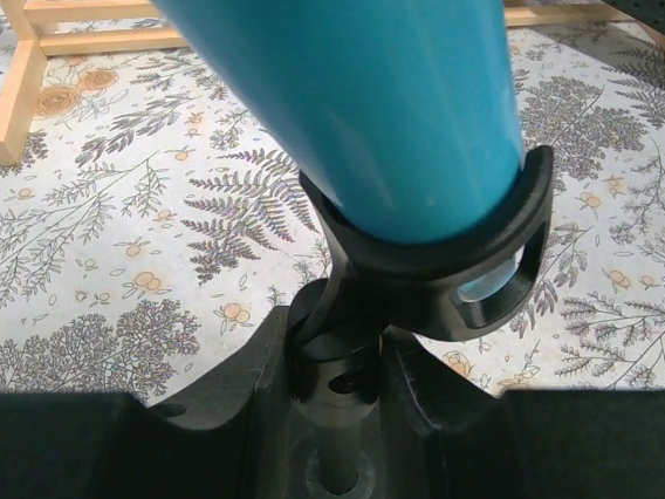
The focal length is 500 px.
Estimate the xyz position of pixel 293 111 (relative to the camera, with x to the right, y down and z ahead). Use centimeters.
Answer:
(-0.5, -1.8, 6.5)

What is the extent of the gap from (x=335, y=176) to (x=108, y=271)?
0.276 metres

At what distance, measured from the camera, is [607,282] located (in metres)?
0.321

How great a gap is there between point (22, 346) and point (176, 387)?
0.300 feet

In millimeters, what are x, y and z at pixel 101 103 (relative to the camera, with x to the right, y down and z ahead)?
(-185, -117, 408)

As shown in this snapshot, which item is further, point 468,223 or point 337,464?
point 337,464

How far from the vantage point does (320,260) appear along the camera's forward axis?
0.323 meters

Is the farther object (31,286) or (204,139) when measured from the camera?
(204,139)

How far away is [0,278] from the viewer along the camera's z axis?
0.308 m

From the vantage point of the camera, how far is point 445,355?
28.7cm

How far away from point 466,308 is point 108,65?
437mm

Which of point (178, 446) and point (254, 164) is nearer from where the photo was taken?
point (178, 446)

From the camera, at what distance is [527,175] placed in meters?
0.088

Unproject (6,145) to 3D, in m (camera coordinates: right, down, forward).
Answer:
(-0.224, -0.071, 0.350)

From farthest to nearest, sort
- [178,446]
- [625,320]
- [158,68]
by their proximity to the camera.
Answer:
[158,68]
[625,320]
[178,446]

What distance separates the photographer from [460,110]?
0.069 m

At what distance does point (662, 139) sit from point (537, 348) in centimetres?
24.4

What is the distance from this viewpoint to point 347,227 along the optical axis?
91 mm

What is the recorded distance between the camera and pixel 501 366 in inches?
11.19

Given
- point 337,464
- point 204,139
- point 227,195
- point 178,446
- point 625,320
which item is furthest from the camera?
point 204,139

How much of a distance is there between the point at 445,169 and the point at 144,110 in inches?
15.05

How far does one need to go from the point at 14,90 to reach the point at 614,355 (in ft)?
1.474

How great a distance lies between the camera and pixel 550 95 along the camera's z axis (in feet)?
1.430
